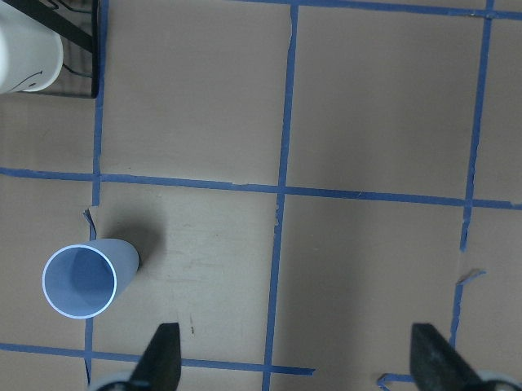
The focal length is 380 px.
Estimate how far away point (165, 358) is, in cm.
12.4
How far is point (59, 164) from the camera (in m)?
0.49
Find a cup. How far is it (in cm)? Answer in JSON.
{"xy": [86, 274], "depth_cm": 46.6}
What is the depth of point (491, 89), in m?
0.47
